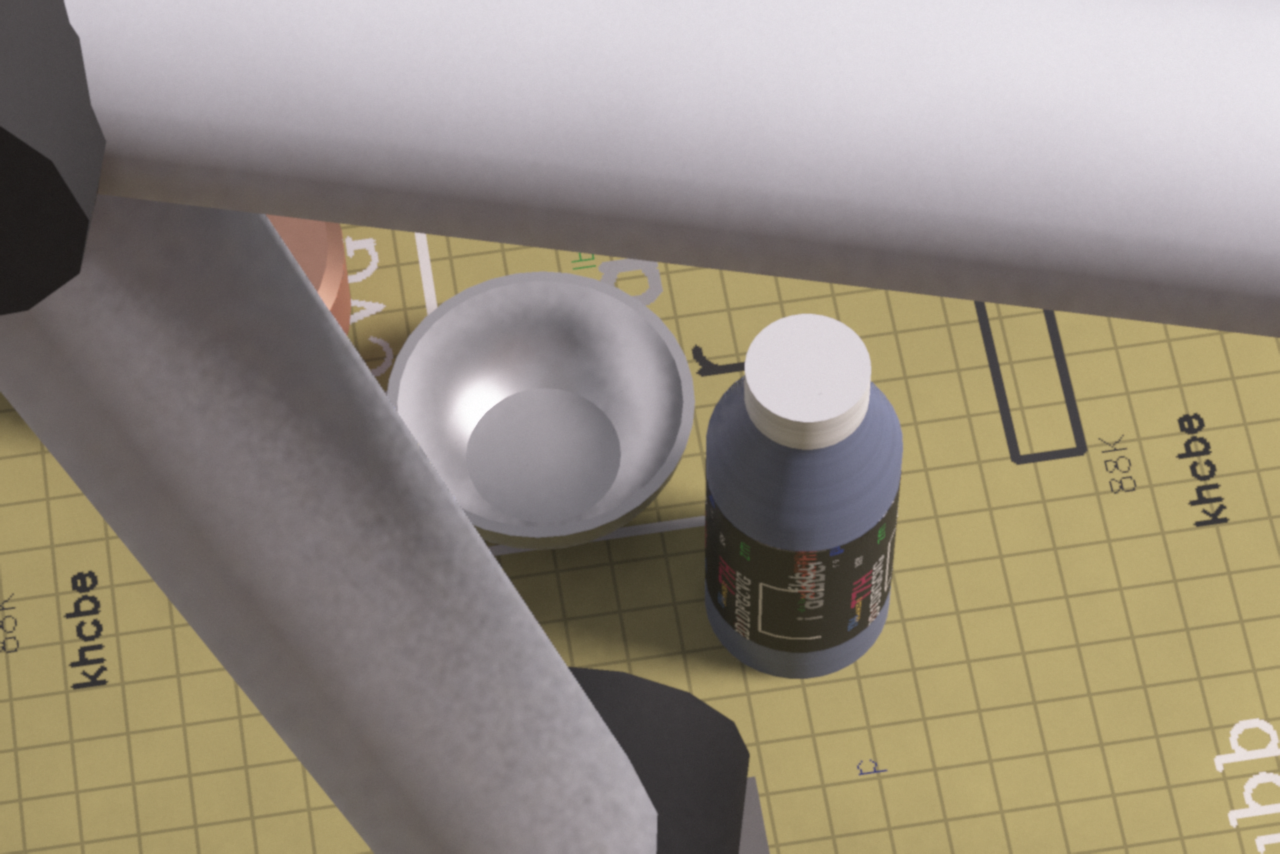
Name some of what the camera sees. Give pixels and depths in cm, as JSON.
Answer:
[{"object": "bottle", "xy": [801, 502], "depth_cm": 102.2}]

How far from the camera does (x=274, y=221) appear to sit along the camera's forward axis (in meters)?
1.127

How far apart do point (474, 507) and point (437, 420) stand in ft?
0.087

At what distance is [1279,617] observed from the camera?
110.4 cm

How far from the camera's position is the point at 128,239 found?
0.625 m

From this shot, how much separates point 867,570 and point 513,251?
0.535ft

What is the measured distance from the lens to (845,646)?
108.7 cm

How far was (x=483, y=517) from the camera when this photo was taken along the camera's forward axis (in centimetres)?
108.5

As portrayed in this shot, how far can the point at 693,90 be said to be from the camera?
1.936 ft

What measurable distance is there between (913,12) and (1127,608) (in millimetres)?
527

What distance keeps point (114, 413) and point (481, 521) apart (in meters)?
0.435

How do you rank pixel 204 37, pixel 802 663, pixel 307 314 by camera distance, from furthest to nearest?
pixel 802 663 → pixel 307 314 → pixel 204 37

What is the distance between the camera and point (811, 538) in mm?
1031

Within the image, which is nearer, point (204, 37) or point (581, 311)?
point (204, 37)

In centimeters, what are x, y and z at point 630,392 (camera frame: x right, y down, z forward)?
(-0.3, -0.9, 112.8)

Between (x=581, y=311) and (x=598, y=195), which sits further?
(x=581, y=311)

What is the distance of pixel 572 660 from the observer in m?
1.099

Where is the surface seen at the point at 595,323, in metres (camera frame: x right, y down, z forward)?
(-0.012, -0.028, 1.128)
